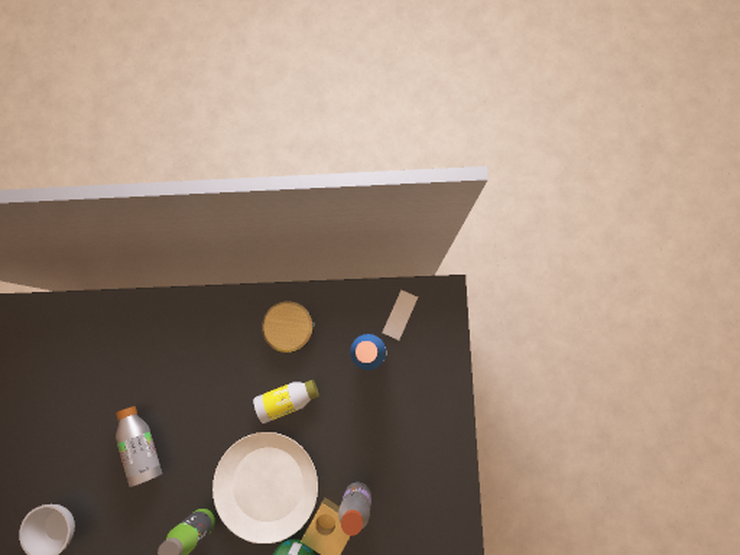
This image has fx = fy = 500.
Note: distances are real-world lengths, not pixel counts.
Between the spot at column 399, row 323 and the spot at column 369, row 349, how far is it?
Around 17.1 cm
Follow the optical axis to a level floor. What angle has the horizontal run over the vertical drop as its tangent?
Around 9 deg
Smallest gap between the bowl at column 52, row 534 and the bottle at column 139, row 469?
Around 10.5 cm
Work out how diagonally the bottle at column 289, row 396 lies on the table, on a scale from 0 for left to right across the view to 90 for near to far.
Around 21 deg
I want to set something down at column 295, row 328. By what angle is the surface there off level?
Around 0 deg
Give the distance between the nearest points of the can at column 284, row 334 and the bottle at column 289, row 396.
Around 5.0 cm
